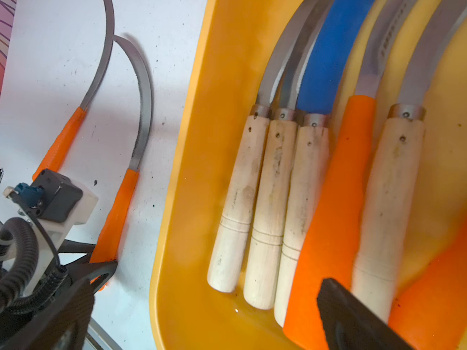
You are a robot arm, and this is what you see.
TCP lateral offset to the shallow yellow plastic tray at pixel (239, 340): Right: 0.021 m
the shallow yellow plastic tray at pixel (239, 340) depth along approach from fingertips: 0.037 m
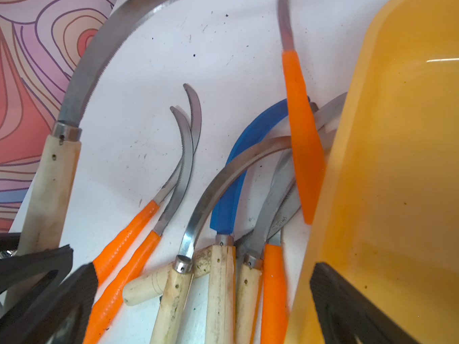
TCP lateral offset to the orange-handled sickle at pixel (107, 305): Left: 0.119 m
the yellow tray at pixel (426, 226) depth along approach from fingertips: 0.059 m
